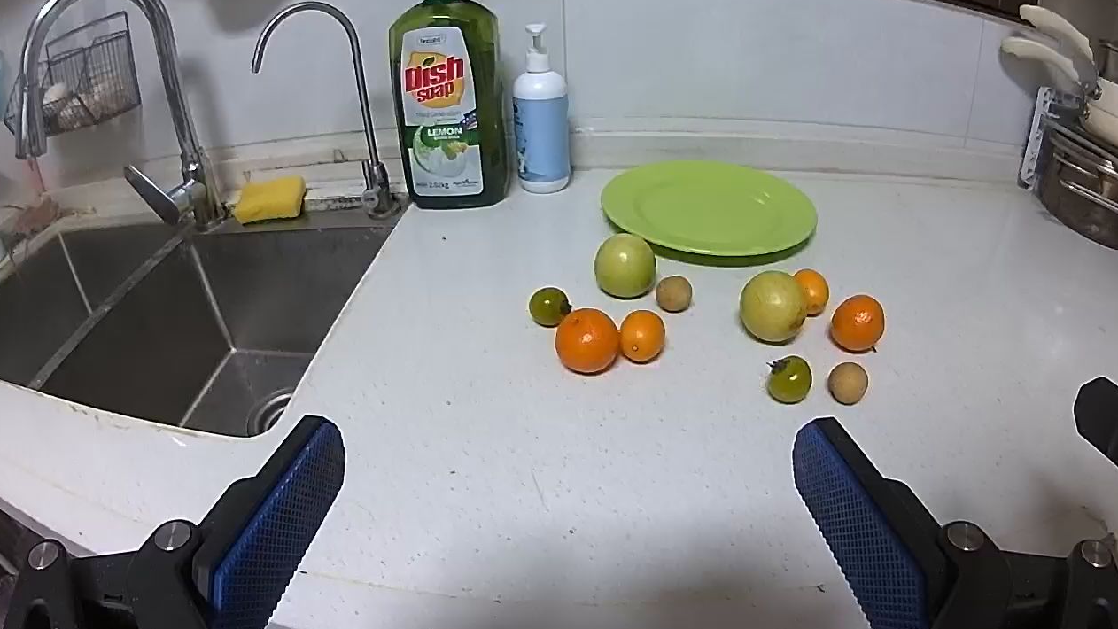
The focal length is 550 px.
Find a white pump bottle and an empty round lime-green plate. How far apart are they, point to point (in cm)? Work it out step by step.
White pump bottle: pixel (542, 130), depth: about 57.0 cm
Empty round lime-green plate: pixel (709, 210), depth: about 55.3 cm
Offset in the image plane: about 19.4 cm
Depth offset = 57.0 - 55.3 = 1.7 cm
Distance = sqrt(offset in the image plane^2 + depth offset^2) = sqrt(19.4^2 + 1.7^2) = 19.5 cm
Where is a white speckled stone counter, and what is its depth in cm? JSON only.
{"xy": [487, 462], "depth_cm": 29.2}
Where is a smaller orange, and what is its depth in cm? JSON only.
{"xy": [642, 336], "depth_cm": 35.1}
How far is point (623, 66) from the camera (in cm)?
62.2
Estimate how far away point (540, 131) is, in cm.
57.2
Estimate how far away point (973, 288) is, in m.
0.416
